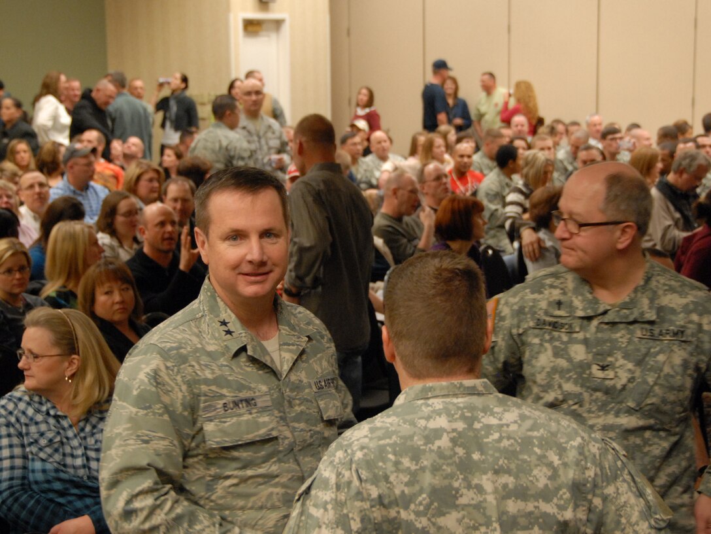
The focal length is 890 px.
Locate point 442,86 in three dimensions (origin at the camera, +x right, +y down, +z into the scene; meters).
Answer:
(1.22, -2.51, 12.38)

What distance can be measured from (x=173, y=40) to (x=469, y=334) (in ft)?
43.0

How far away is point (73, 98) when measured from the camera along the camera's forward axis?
1008 cm

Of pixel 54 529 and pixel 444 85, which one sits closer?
pixel 54 529

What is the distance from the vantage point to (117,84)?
10.7 metres

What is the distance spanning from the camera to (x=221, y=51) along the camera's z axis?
13.0 m

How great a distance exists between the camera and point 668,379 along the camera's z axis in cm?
212

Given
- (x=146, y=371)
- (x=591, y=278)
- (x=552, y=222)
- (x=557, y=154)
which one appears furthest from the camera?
(x=557, y=154)

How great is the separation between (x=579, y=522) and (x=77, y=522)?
67.3 inches

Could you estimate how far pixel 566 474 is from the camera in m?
1.33

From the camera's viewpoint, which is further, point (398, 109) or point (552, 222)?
point (398, 109)

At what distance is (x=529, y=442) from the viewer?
4.38ft

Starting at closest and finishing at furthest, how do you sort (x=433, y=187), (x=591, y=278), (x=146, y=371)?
(x=146, y=371)
(x=591, y=278)
(x=433, y=187)

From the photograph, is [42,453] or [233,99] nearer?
[42,453]

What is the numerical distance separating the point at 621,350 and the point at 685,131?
873cm

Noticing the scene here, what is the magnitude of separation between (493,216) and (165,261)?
2.82 m

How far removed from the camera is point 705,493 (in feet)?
6.77

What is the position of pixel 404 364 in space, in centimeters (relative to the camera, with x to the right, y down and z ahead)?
(8, 16, 142)

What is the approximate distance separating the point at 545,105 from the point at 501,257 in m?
8.34

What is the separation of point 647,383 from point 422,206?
3663mm

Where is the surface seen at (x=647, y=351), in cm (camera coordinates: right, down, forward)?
(71, 21, 215)

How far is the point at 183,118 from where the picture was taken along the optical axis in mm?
11102

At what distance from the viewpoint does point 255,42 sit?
1322cm
